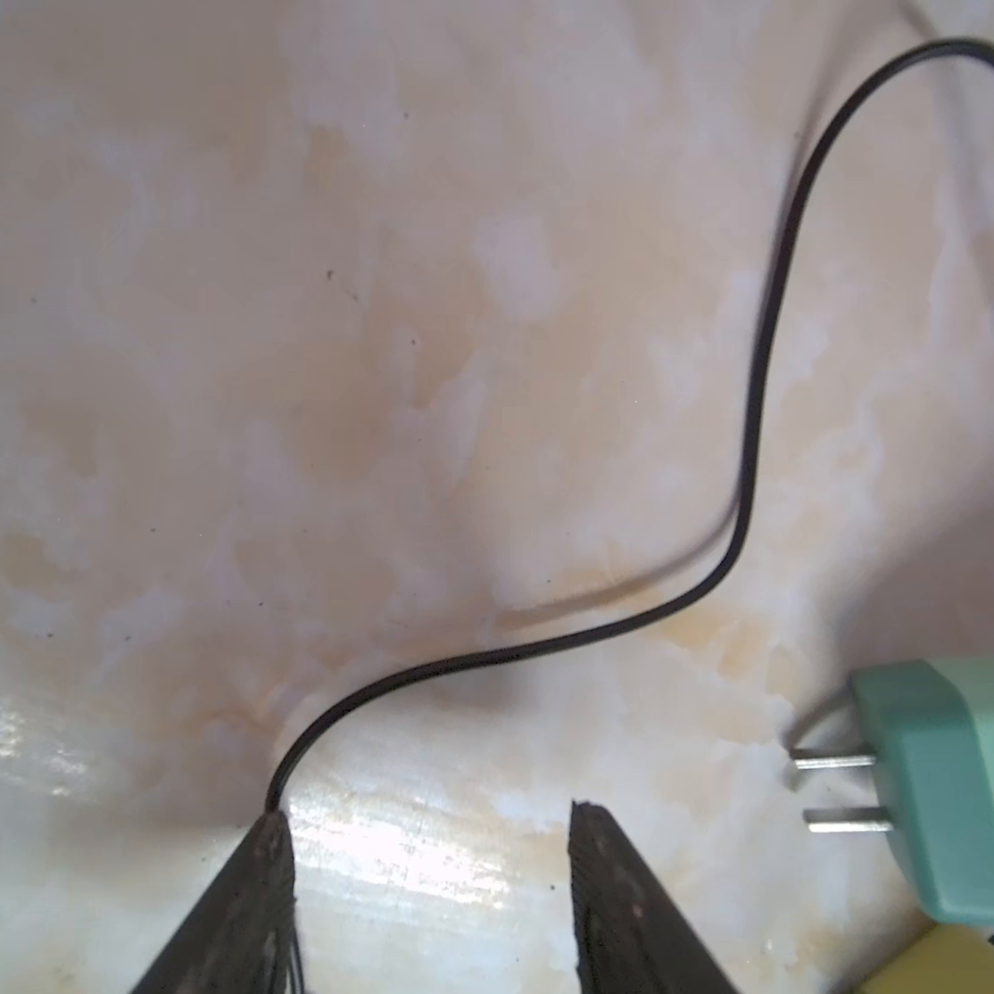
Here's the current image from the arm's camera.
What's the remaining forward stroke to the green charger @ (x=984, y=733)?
approx. 1.8 cm
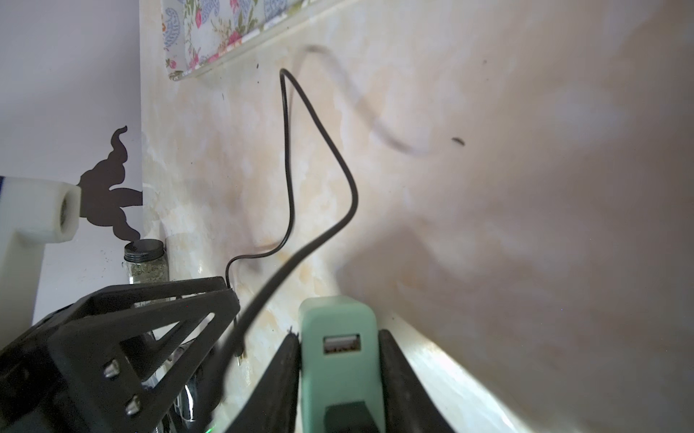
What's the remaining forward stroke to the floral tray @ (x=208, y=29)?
approx. 16.8 cm
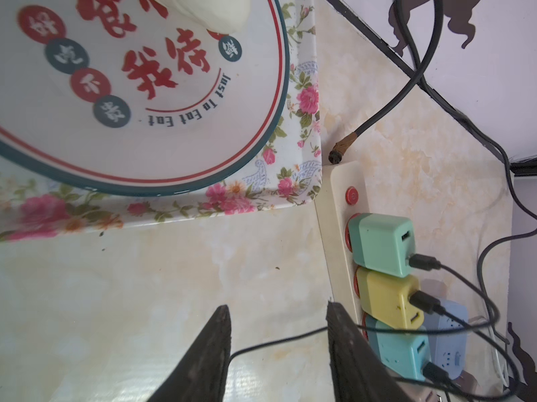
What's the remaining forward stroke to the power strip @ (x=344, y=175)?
approx. 13.4 cm
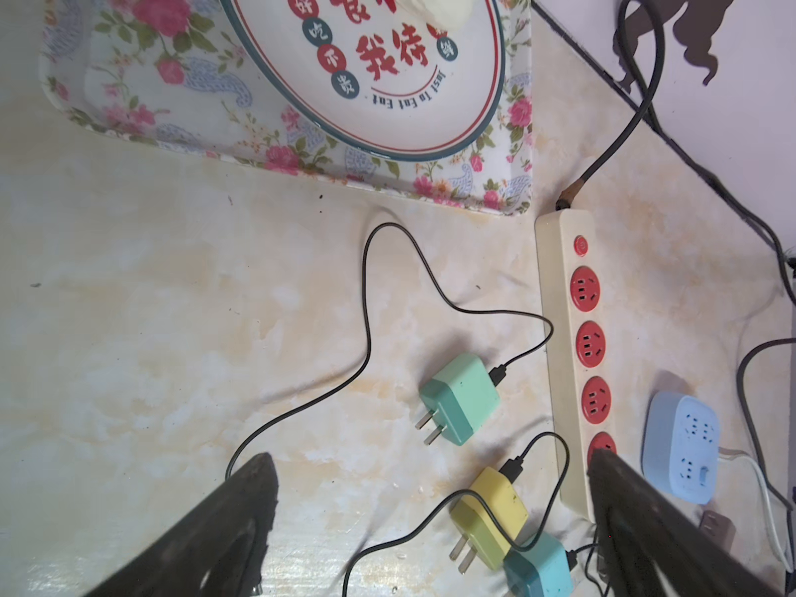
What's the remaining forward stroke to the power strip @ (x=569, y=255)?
approx. 20.5 cm
